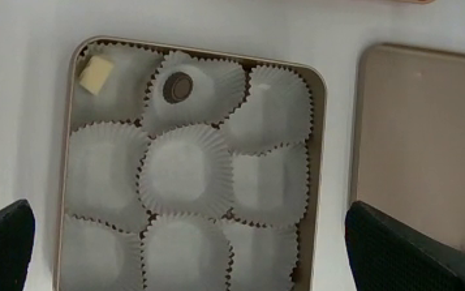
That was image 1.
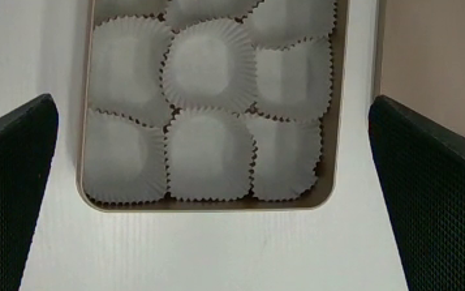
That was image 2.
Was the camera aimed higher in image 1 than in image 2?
yes
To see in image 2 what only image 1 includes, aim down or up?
up
